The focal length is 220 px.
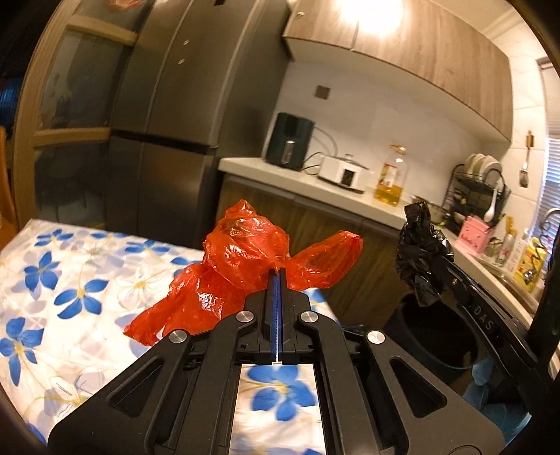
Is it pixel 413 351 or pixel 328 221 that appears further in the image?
pixel 328 221

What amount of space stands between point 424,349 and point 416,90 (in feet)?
4.347

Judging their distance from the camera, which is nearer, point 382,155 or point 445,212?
point 445,212

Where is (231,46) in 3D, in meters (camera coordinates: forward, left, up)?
(0.585, 0.172, 0.665)

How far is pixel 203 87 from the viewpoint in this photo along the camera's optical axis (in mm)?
656

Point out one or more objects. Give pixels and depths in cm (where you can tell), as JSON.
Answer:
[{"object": "red plastic bag", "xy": [244, 266], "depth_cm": 12.8}, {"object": "floral tablecloth", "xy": [69, 280]}]

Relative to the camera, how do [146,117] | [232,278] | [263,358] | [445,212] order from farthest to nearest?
[445,212], [146,117], [232,278], [263,358]

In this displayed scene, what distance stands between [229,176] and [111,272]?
667 millimetres

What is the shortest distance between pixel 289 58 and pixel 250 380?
1539mm

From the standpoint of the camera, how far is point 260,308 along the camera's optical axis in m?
0.091

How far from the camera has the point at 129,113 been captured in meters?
0.758

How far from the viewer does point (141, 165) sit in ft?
2.671

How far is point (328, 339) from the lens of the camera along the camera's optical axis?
0.067 metres

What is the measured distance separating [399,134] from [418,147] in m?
0.164

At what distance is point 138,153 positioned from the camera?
800 millimetres

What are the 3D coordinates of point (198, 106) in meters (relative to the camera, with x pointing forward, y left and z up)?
(0.683, 0.297, 0.441)

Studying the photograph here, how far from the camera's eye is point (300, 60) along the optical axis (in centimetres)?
110.6

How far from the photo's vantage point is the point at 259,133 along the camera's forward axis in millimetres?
1165
